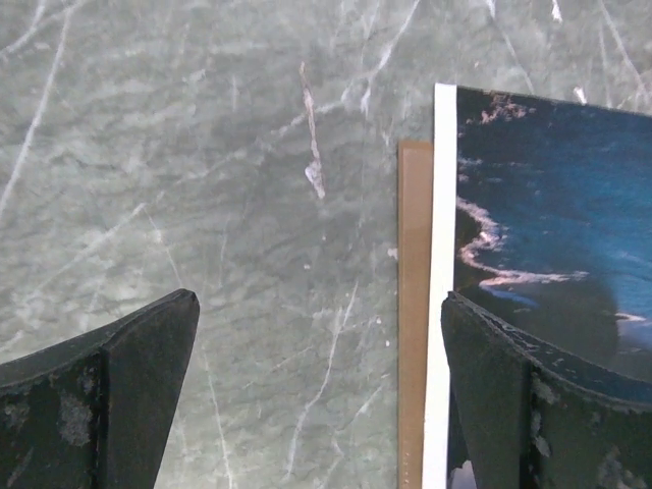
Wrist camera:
**Question:** Looking at this photo, would you say point 278,281 is nearer to the camera than point 16,374? Answer in JSON.
**Answer:** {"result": false}

**Question:** How far from point 370,69 is point 207,321? Report lengths in cm. A rough figure will do. Answer in JSON.
**Answer:** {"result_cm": 22}

**Question:** Can you estimate how far point 278,281 is from point 198,422? Report lengths in cm. A rough figure will do. Answer in JSON.
**Answer:** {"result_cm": 10}

**Question:** Is point 207,321 at a shallower depth than point 370,69? Answer in JSON.
**Answer:** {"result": true}

**Question:** From the camera, how far is point 642,338? Report lengths in cm. A rough figure will do. Answer in JSON.
**Answer:** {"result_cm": 31}

**Question:** Determine whether point 198,422 or point 486,200 is closer to the camera. Answer in JSON.
**Answer:** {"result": "point 198,422"}

